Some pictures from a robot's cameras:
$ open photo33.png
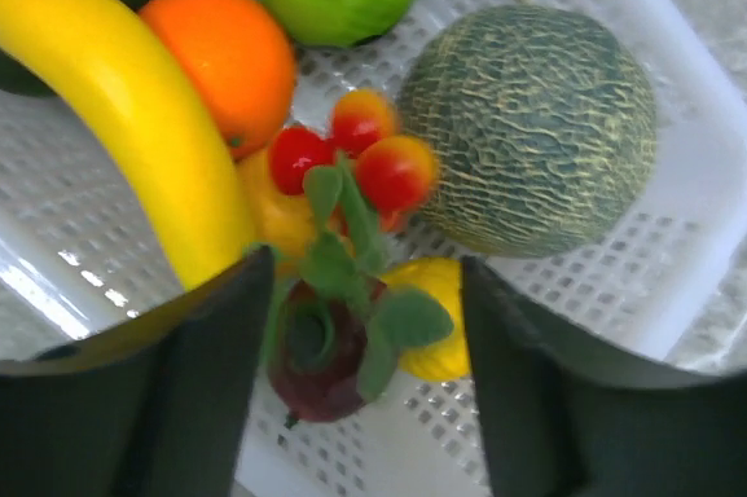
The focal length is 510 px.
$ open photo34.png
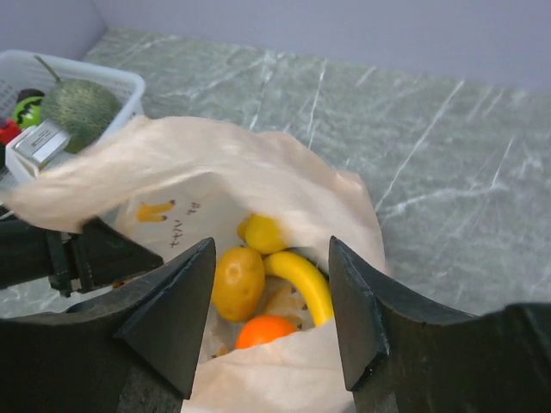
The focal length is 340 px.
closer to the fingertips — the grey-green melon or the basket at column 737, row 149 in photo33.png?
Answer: The grey-green melon.
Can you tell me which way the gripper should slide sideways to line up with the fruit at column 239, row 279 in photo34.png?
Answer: Left.
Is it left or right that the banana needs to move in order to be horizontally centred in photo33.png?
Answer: Right.
